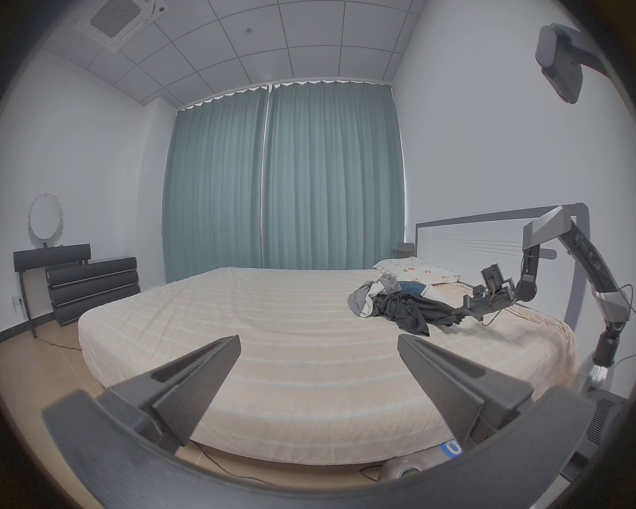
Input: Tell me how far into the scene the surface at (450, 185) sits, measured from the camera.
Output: Approximately 1.02 metres
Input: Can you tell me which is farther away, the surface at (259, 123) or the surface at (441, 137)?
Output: The surface at (259, 123)
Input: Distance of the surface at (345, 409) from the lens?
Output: Approximately 0.26 metres
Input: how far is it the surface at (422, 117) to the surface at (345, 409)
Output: Approximately 2.10 metres
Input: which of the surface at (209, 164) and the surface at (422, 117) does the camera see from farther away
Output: The surface at (209, 164)
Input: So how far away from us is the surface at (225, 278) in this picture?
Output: Approximately 1.25 metres
